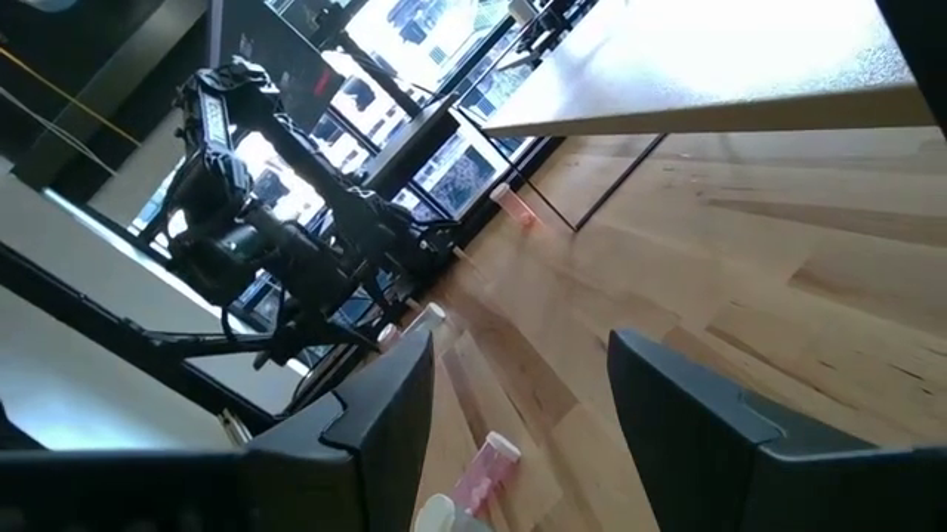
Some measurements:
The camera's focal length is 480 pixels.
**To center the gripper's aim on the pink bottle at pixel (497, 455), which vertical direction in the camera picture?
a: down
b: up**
a

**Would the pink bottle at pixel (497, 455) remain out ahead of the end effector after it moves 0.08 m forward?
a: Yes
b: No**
a

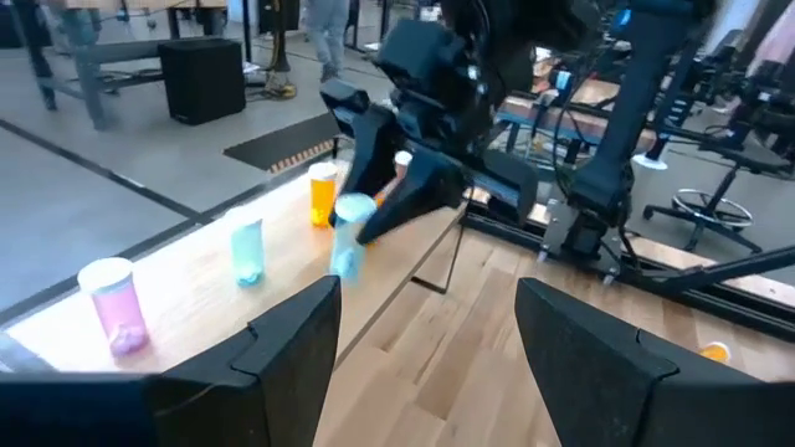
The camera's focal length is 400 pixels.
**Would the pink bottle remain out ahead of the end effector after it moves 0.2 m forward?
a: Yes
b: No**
b

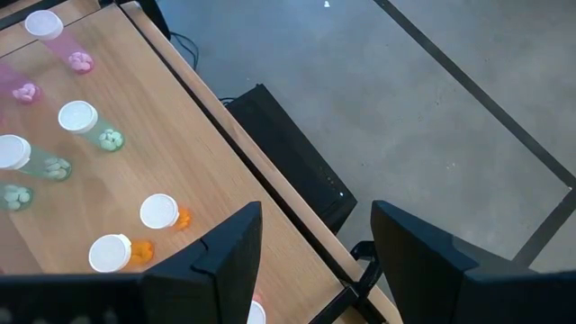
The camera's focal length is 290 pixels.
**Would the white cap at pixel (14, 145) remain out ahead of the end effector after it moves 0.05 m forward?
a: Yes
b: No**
a

